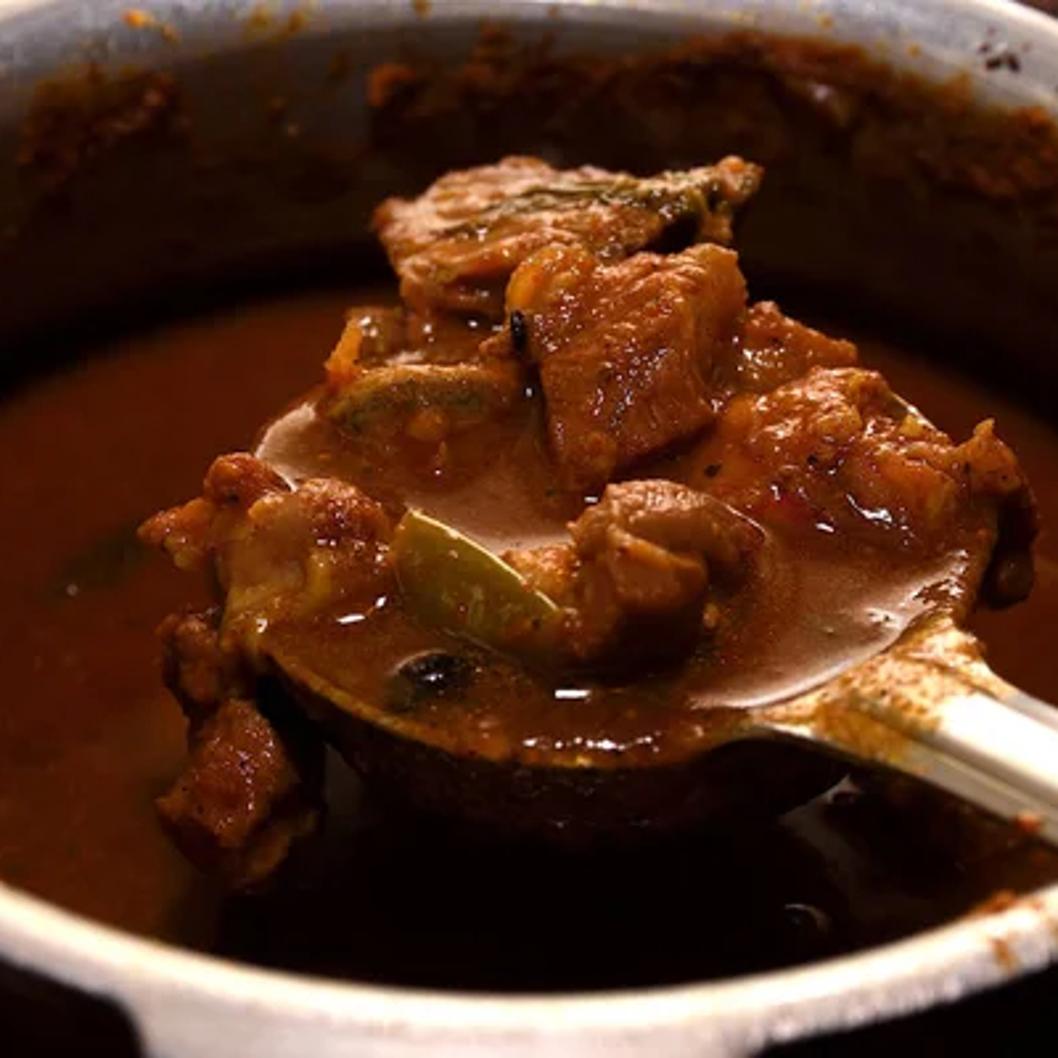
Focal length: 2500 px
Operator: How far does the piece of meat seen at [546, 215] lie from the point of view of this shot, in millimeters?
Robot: 300 millimeters
